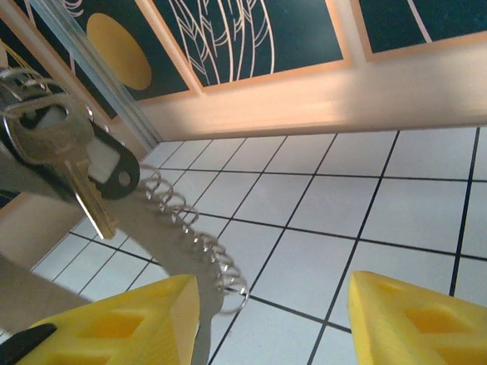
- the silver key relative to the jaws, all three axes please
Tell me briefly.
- Roughly 77 mm left, 32 mm up and 29 mm forward.
